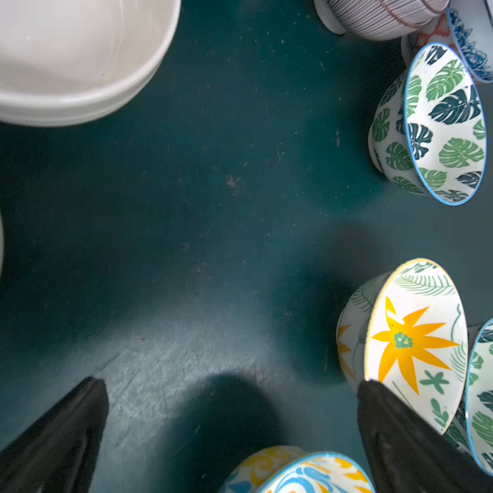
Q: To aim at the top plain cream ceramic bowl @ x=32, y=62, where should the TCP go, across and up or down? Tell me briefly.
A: 9.7 centimetres left and 10.0 centimetres up, roughly.
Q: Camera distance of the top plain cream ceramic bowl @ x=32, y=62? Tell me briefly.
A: It's 13.3 centimetres away.
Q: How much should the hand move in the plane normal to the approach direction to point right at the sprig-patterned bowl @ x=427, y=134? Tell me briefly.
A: Shift 18.3 centimetres right and 5.4 centimetres up.
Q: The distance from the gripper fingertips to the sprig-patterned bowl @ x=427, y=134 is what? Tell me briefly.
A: I'd put it at 28.5 centimetres.
